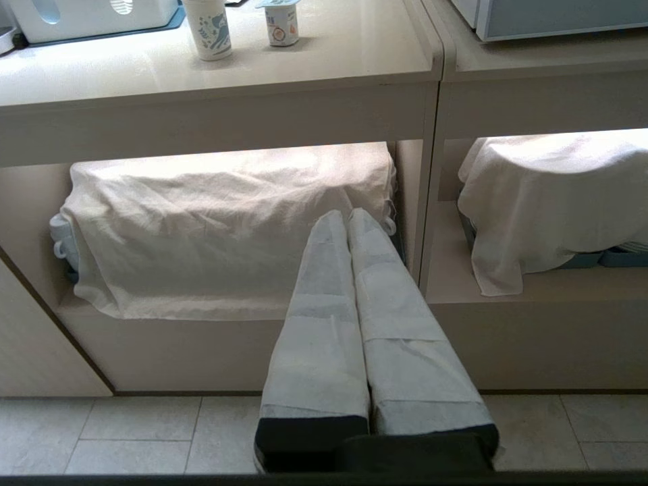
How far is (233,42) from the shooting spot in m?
0.738

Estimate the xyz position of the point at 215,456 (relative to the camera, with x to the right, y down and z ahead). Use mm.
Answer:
(-284, 560, 1129)

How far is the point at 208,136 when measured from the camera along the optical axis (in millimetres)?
657

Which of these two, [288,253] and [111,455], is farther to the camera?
[111,455]

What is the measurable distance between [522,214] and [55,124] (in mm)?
833

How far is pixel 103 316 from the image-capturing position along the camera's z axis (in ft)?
3.220

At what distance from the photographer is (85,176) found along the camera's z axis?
3.271ft

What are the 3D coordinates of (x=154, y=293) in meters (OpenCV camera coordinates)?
(-0.387, 0.117, 0.988)

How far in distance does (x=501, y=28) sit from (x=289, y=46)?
0.309m

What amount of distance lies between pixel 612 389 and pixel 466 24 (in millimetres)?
994

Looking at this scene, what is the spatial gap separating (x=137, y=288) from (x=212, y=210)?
0.862 feet

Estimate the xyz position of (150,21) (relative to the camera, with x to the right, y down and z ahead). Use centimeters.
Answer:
(-33.1, -42.1, 82.6)

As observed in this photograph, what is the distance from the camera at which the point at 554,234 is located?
893mm

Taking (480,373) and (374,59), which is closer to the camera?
(374,59)

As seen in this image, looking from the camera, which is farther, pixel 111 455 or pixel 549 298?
pixel 111 455

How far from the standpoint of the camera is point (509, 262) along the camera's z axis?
3.025 ft

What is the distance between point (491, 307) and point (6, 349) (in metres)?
1.171

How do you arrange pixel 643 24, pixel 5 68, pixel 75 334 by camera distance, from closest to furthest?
1. pixel 643 24
2. pixel 5 68
3. pixel 75 334

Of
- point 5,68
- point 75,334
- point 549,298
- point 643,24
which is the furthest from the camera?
point 75,334

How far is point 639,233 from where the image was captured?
899mm

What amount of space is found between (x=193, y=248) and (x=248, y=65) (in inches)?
17.42

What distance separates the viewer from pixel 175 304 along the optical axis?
0.973 metres

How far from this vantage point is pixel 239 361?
1.098 metres
